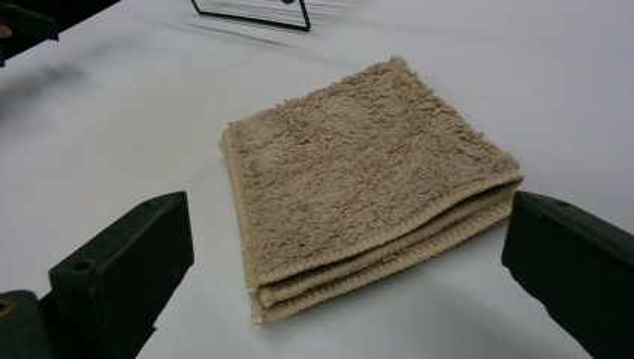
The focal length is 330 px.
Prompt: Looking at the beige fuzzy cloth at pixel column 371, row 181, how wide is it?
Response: 12.1 cm.

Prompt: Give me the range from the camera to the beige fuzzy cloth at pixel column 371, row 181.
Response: 15.5 cm.

